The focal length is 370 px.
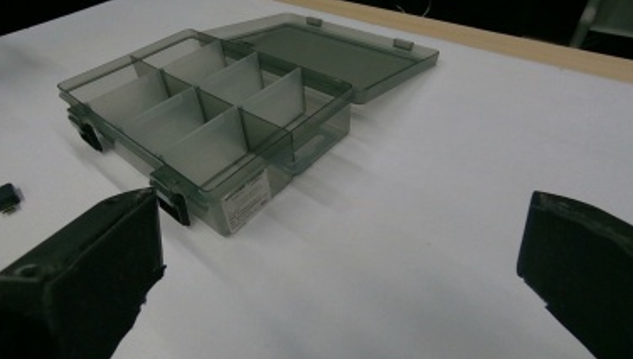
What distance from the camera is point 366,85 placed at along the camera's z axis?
32.2 cm

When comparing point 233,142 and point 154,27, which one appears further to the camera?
point 154,27

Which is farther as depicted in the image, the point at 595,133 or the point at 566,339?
the point at 595,133

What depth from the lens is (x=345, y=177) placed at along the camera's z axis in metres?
0.249

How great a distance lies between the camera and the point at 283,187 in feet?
0.796

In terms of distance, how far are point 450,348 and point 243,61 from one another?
242 mm

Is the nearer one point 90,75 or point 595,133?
point 595,133

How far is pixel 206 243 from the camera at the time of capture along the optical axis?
0.213 m

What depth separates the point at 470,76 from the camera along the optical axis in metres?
0.327

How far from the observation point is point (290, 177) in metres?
0.241

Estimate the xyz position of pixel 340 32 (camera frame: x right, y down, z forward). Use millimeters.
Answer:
(27, -162, 403)

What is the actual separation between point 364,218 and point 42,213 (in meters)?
0.214

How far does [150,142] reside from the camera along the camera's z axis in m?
0.256

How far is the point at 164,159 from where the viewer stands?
21.3cm

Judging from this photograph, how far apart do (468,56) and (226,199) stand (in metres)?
0.282

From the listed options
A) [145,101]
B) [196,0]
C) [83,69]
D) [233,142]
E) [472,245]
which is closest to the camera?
[472,245]

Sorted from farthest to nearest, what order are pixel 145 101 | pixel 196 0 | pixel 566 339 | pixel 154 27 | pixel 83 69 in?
pixel 196 0 > pixel 154 27 > pixel 83 69 > pixel 145 101 > pixel 566 339

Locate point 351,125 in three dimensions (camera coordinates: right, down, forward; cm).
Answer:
(2.7, -4.3, 29.0)

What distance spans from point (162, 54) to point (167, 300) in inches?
9.41

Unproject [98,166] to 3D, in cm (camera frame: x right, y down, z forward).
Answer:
(-16.6, -1.0, 27.1)

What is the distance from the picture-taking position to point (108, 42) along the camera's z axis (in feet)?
1.451

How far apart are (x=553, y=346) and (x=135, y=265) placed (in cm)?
17.3

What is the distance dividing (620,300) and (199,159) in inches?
8.50
